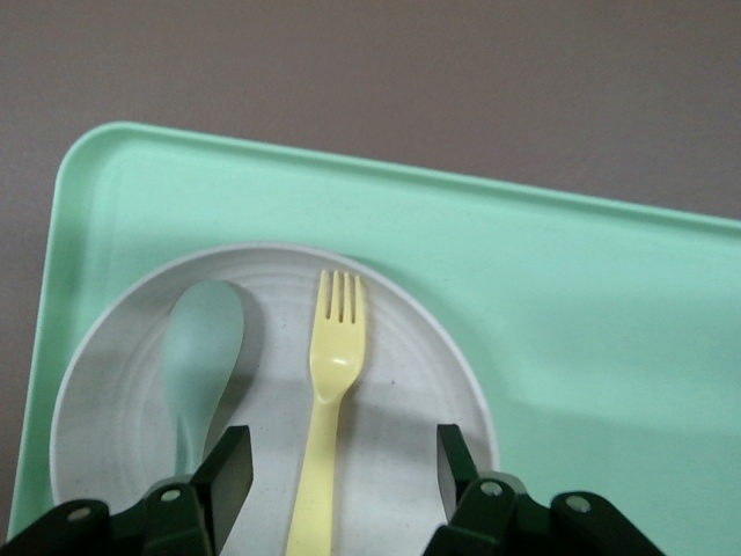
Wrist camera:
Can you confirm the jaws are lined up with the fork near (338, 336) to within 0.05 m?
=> yes
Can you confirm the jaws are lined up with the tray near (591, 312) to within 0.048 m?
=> no
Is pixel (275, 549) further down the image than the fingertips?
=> Yes.
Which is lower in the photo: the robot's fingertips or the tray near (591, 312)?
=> In the photo, the robot's fingertips appear lower than the tray near (591, 312).
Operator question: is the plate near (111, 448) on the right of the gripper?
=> no
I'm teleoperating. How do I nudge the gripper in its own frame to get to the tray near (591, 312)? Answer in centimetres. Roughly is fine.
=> It's 11 cm right, 4 cm up and 4 cm forward in the gripper's frame.
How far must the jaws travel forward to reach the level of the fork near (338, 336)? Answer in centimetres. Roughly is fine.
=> Estimated 4 cm.
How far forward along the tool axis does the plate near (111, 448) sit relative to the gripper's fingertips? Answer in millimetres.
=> Around 41 mm forward.
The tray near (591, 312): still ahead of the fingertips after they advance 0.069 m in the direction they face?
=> no
